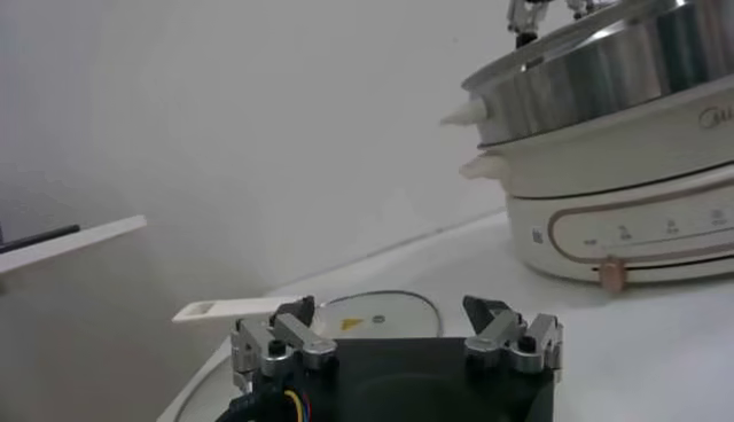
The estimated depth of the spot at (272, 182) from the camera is 73.4 centimeters.
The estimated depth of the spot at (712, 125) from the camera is 24.8 centimeters.
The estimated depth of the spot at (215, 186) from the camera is 74.1 centimeters.
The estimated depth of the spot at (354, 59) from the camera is 68.6 centimeters.
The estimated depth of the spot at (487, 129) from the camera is 37.5 centimeters.
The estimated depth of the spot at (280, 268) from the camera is 76.5 centimeters.
